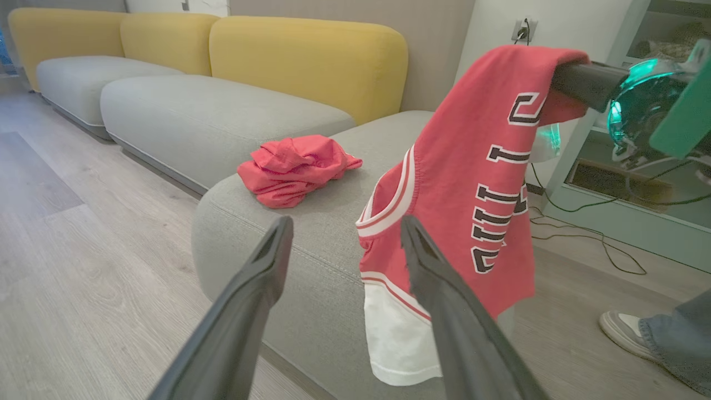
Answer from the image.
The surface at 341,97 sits 1.218 meters from the camera.
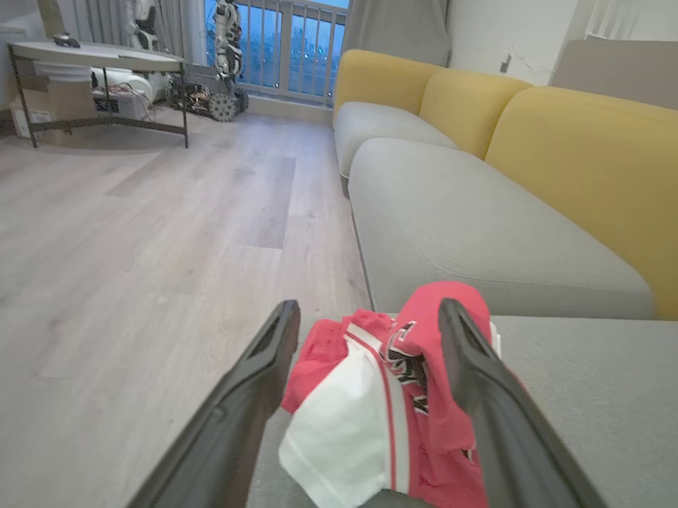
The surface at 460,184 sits 1.057 meters from the camera.
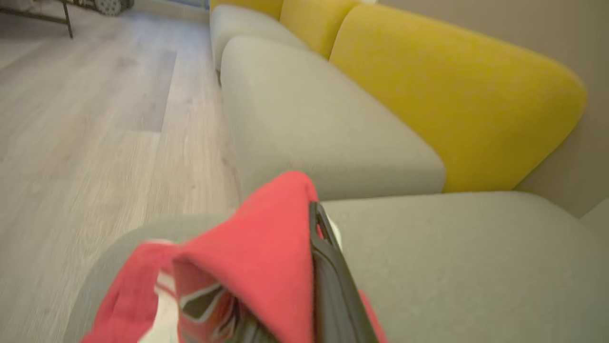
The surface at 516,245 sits 0.456 meters from the camera.
